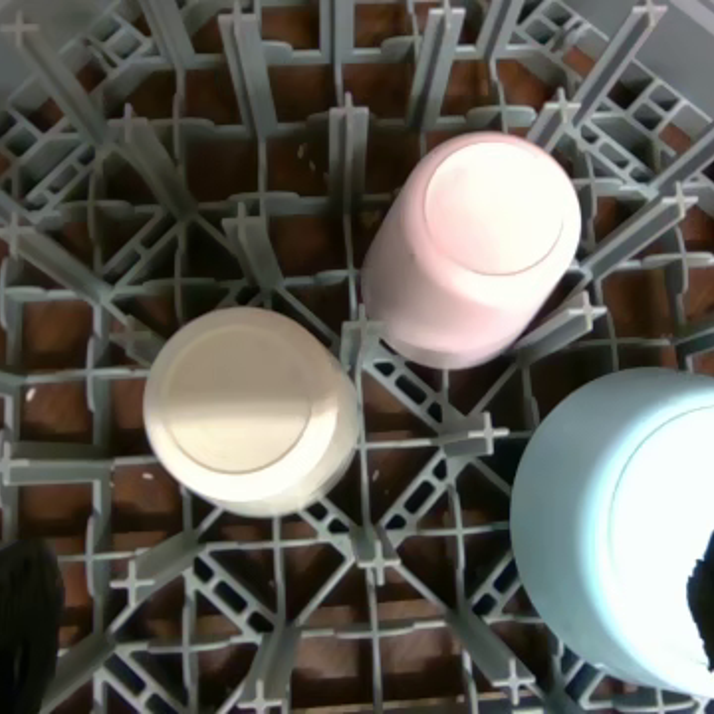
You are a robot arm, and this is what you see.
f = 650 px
How far apart sideways are the gripper tips and the pale pink cup seen at (476, 240), and in what direction? No need to be exact.
Right 3 cm.

left/right distance from the fingertips to the white cup seen at (250, 419)
No need to be exact.
Left 3 cm.

To aim at the pale pink cup seen at (476, 240), must I shift up or down in what my camera sees?
Up.

How far forward until the jaws are level with the white cup seen at (250, 419)? No need to be exact.
9 cm.

If the gripper moves 9.7 cm in the direction it points, is it still short of the pale pink cup seen at (476, 240), or not?
Yes.

